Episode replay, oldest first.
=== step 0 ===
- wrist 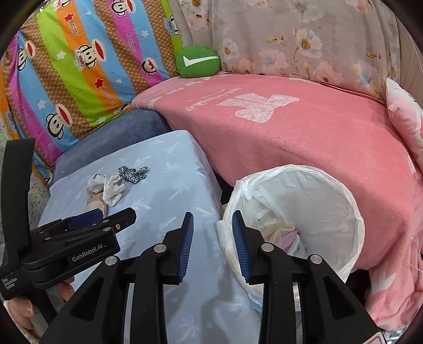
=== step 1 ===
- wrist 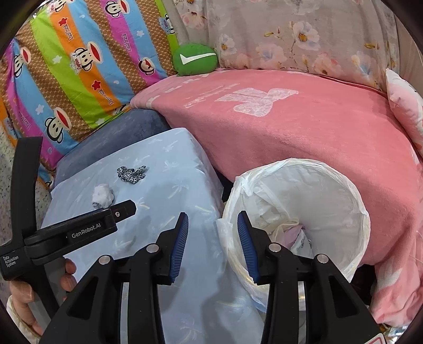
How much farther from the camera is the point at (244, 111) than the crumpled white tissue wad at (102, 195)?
10.6 cm more distance.

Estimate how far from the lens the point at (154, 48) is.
The depth is 86.5 cm.

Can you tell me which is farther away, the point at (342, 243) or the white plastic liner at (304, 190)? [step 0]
The white plastic liner at (304, 190) is further.

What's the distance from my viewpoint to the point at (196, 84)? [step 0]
About 83.7 cm.

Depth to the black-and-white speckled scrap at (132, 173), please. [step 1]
Close to 37.6 cm.

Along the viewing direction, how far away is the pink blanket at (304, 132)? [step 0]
I'd say 34.3 cm.

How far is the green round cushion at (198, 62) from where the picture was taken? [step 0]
Maybe 101.6 cm.

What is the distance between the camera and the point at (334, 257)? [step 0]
That's 22.6 cm.

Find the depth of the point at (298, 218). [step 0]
Estimated at 36.2 cm.

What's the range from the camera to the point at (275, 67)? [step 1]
Roughly 78.3 cm.

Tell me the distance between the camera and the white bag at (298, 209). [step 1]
That's 35.1 cm.

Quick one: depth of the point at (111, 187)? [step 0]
I'd say 32.0 cm.

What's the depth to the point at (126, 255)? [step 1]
Roughly 23.3 cm from the viewpoint.

